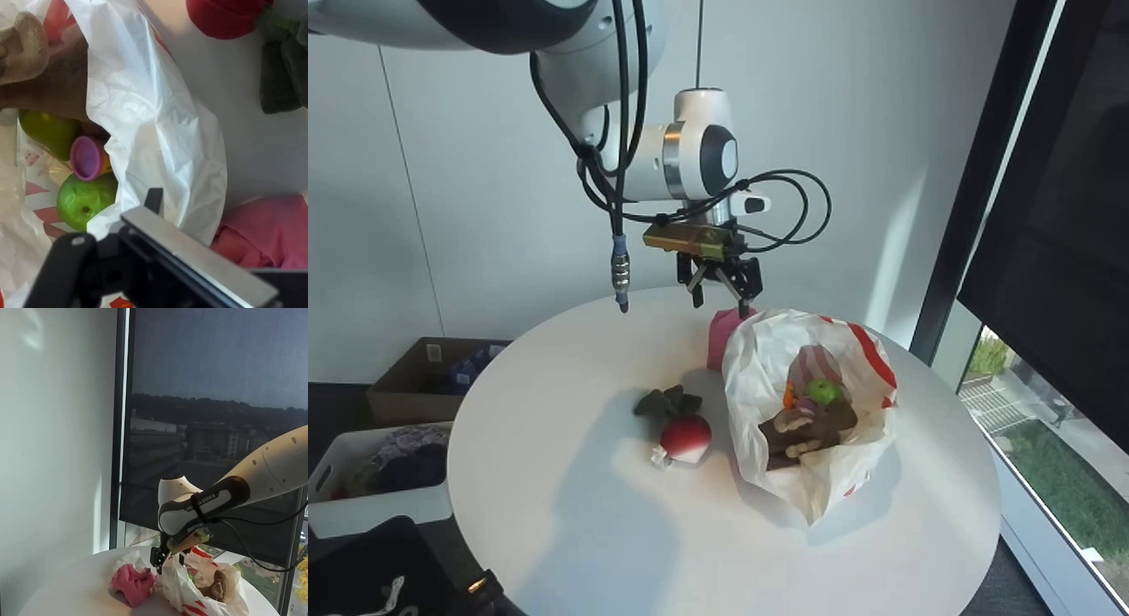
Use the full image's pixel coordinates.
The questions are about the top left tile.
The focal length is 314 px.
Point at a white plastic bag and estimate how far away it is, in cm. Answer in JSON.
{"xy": [154, 111], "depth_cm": 21.5}
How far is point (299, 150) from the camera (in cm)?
37.5
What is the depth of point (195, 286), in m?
0.082
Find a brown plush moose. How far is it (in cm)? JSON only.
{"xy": [34, 96], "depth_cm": 26.9}
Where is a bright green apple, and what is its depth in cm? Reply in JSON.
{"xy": [85, 201], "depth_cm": 36.0}
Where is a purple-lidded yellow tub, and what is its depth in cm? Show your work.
Location: (86, 158)
Edges: (83, 180), (91, 137)
Apparent size = √((91 - 83)² + (180 - 137)²) = 44 px
Actual size ≈ 5.1 cm
Distance from the camera = focal length · actual size / apparent size = 314 · 5.1 / 44 = 36.4 cm
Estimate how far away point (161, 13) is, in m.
0.334
